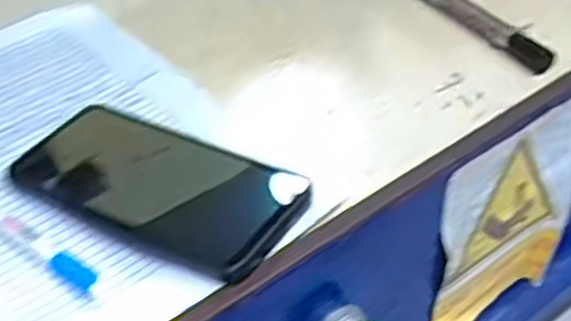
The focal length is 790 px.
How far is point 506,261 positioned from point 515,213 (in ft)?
0.19

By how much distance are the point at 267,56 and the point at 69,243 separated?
196 mm

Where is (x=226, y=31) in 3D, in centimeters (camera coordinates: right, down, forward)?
(-4.1, -9.2, 57.4)

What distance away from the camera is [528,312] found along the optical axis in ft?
1.91

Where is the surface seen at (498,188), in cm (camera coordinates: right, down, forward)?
(13.3, 1.7, 49.0)

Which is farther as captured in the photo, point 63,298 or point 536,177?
point 536,177

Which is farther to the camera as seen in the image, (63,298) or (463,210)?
(463,210)

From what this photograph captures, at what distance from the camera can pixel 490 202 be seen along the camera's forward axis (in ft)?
1.61

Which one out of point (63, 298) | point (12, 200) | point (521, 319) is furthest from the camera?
point (521, 319)

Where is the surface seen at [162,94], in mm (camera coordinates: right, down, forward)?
(-77, -41, 507)

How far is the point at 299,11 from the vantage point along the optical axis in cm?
57.4

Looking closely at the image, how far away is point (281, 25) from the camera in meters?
0.56

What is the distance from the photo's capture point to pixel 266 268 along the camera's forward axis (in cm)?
38.5

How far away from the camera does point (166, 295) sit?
379 millimetres

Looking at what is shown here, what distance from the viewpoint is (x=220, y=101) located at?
1.657ft

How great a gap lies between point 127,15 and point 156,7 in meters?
0.02

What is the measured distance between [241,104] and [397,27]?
124 millimetres

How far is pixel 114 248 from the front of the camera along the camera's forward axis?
409 mm

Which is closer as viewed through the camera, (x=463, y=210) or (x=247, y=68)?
(x=463, y=210)

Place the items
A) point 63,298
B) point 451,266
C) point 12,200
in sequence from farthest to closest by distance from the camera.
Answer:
point 451,266, point 12,200, point 63,298

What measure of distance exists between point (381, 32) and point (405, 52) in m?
0.03

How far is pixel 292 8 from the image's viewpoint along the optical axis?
1.897 feet

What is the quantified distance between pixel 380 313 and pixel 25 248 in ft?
0.71
